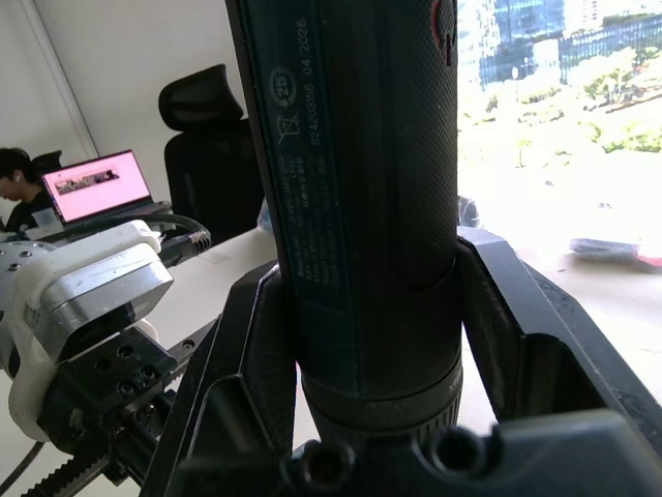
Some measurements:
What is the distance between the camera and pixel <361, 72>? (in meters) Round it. 0.06 m from the camera.
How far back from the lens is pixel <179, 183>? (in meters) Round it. I'd say 1.11 m.
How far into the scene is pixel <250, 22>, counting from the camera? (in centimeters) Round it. 6 cm or so.
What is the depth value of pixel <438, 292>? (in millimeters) Close to 76 mm.
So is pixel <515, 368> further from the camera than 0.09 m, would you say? no
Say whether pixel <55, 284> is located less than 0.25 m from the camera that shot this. yes
